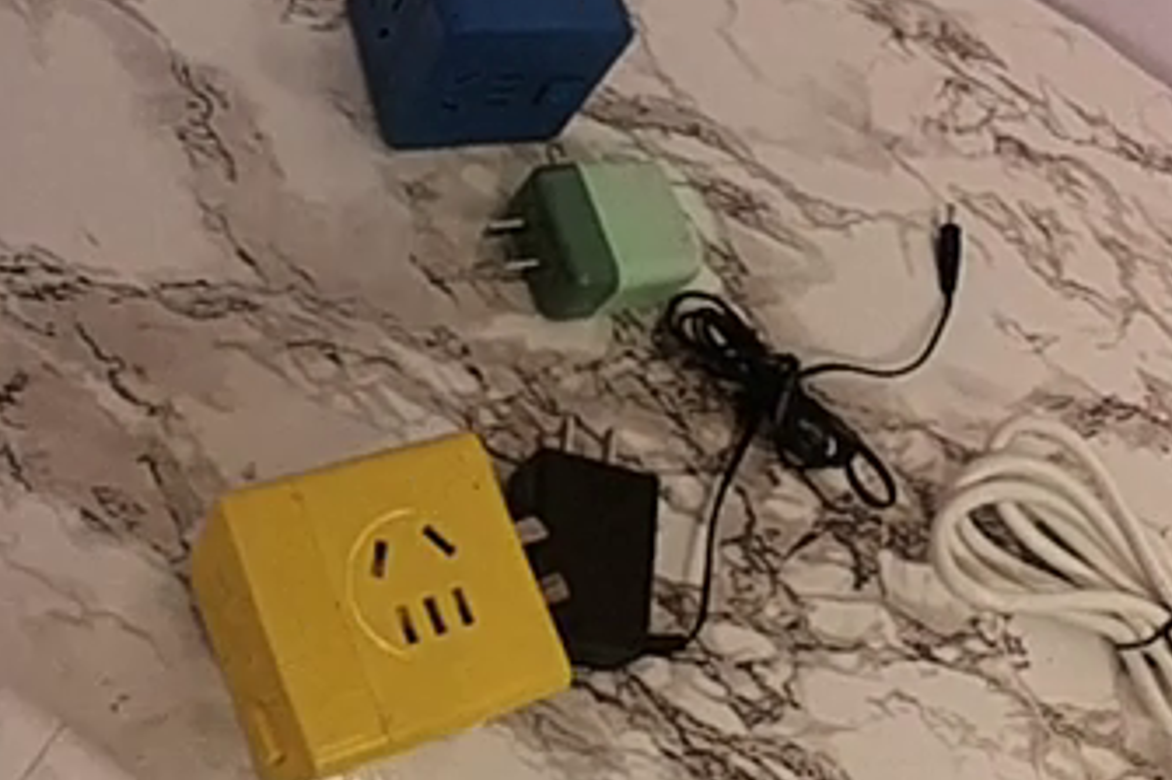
Between the yellow cube socket at (372, 606) and the black plug at (582, 512), the one that lies farther from the camera is the black plug.
The camera is separated from the blue cube socket at (491, 22) by 298 mm.
The width across the green adapter works out to 49 mm.
From the viewpoint of this photo, the green adapter is 329 mm away.
The 3D distance between the blue cube socket at (491, 22) and the green adapter at (599, 232) comes to 67 mm.
